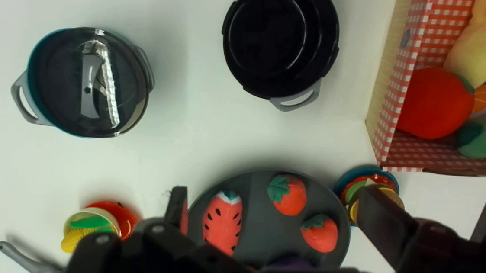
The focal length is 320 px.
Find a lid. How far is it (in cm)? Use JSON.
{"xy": [86, 72], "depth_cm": 30.6}
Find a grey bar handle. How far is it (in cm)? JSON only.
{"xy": [21, 83], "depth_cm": 32.5}
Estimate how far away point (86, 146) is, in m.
0.440
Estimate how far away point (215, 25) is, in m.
0.378
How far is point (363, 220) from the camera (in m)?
0.154
